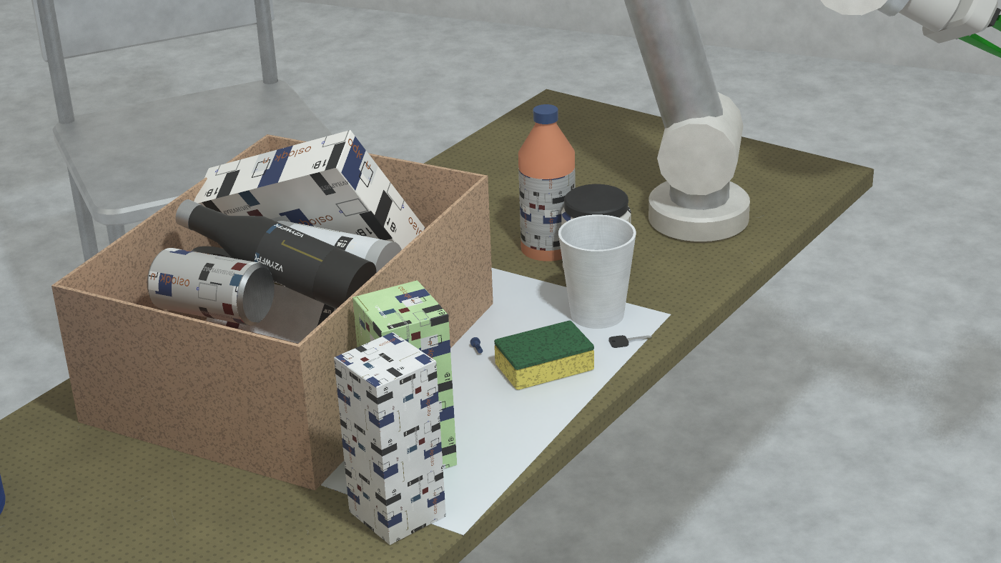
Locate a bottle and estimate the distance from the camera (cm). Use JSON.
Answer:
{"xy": [544, 184], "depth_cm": 196.6}

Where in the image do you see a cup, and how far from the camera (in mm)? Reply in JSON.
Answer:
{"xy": [597, 268], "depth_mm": 1822}

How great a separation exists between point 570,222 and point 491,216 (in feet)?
0.894

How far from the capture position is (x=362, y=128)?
12.941ft

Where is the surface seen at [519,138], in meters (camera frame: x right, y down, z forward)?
(0.027, -0.207, 2.339)

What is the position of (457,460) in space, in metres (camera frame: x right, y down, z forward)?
(-0.044, 0.184, 1.659)

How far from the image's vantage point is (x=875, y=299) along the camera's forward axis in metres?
3.160

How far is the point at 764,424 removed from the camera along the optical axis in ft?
9.206

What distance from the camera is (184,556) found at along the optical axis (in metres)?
1.540

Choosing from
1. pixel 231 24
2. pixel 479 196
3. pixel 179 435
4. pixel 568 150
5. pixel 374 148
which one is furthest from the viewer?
pixel 374 148

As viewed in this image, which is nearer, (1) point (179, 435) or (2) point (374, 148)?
(1) point (179, 435)

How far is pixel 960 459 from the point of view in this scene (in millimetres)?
2699

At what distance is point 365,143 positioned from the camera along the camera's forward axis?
3.872m

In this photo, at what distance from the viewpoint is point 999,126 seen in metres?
3.833

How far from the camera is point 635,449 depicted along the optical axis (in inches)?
108.45

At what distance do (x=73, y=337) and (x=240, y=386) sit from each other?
208 millimetres

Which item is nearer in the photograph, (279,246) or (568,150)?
(279,246)

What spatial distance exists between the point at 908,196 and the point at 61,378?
1.825 metres

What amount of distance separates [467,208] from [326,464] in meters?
0.351
